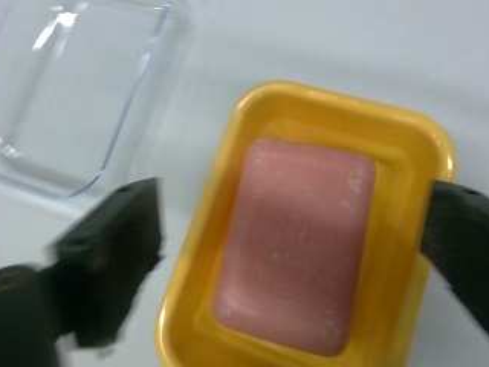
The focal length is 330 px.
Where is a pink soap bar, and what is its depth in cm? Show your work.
Pixel: (283, 297)
Endpoints: (276, 342), (311, 146)
Apparent size = √((311 - 276)² + (342 - 146)²) = 199 px
Physical size ≈ 7.4 cm
Distance from the camera = focal length × physical size / apparent size = 330 × 7.4 / 199 = 12.3 cm
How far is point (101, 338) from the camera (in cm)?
6.5
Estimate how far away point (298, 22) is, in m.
0.18
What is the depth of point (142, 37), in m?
0.20
